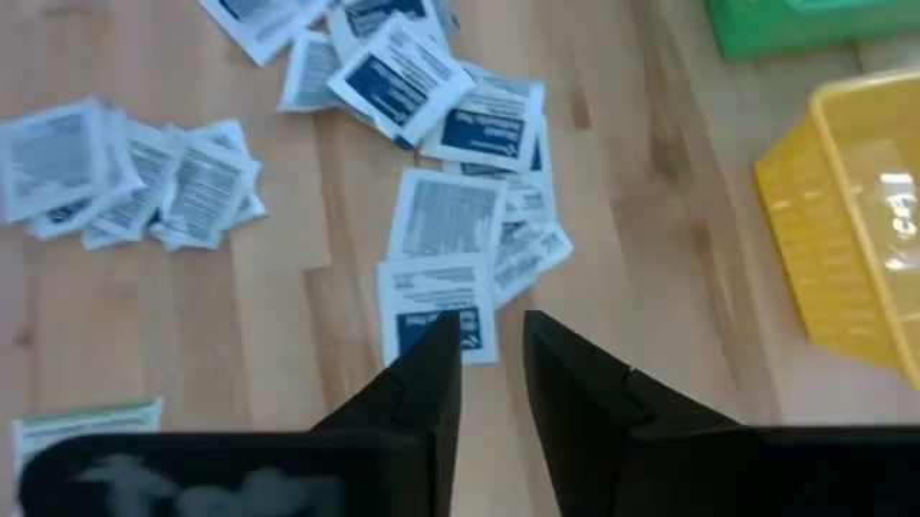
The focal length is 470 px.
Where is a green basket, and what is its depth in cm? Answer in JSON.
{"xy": [762, 26], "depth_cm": 20.9}
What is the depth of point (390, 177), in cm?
21.9
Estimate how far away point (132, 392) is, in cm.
20.2
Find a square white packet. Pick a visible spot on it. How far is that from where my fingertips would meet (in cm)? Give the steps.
Where the fingertips would meet: pixel (501, 338), depth ≈ 10.9 cm
Square white packet: pixel (400, 81), depth ≈ 21.6 cm
Ahead = object depth - fingertip depth = 21.6 - 10.9 = 10.7 cm
Right of the fingertips ≈ -3.6 cm
Down from the fingertips ≈ -10.0 cm
Distance = √(ahead² + right² + down²) = √(10.7² + (-3.6)² + (-10.0)²) = 15.1 cm
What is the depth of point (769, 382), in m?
0.211
